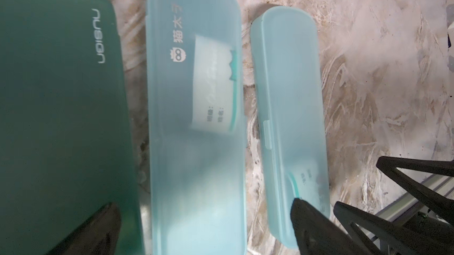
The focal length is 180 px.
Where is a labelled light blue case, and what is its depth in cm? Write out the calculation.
Location: (197, 123)
Endpoints: (148, 118), (243, 116)
Apparent span = sqrt((243 - 148)^2 + (118 - 116)^2) = 95 px
True span ≈ 7.3 cm
Distance = focal length * true span / apparent span = 180 * 7.3 / 95 = 13.8 cm
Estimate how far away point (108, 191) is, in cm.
9.7
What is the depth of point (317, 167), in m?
0.184
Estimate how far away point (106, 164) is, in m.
0.097
